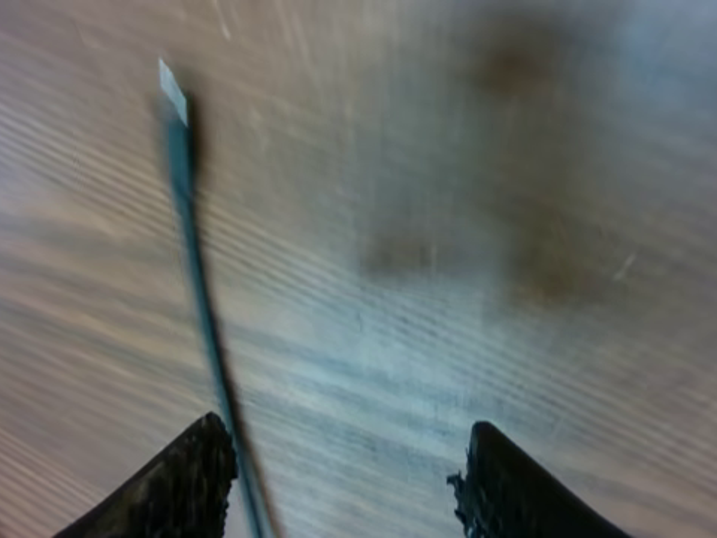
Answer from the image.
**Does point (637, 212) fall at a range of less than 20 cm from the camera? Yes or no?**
yes

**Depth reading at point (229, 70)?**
Approximately 12 cm.

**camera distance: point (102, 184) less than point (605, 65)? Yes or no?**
no

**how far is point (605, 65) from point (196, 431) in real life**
Close to 10 cm.

